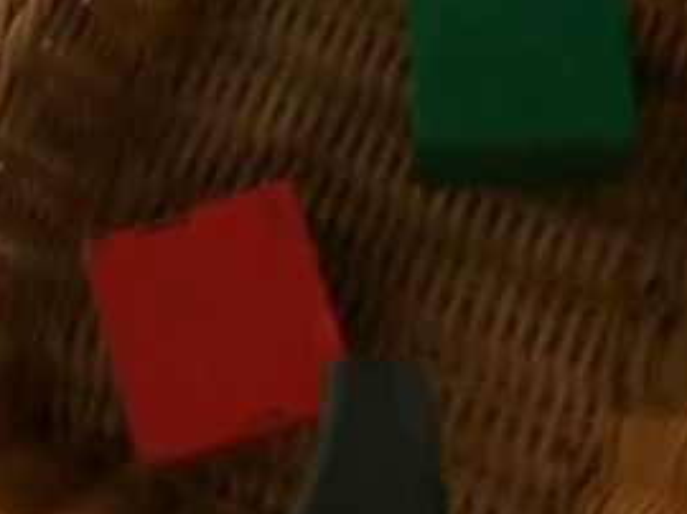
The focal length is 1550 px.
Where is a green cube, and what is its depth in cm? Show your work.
Pixel: (517, 21)
Edges: (413, 66), (629, 56)
Apparent size = √((629 - 413)² + (66 - 56)²) = 216 px
Actual size ≈ 4.7 cm
Distance = focal length · actual size / apparent size = 1550 · 4.7 / 216 = 33.7 cm
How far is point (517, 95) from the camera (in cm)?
33.9
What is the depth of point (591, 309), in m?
0.375
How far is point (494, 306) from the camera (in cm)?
37.8
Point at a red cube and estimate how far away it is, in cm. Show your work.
Pixel: (212, 298)
Edges: (183, 216), (254, 439)
Apparent size = √((254 - 183)² + (439 - 216)²) = 234 px
Actual size ≈ 5.0 cm
Distance = focal length · actual size / apparent size = 1550 · 5.0 / 234 = 33.1 cm
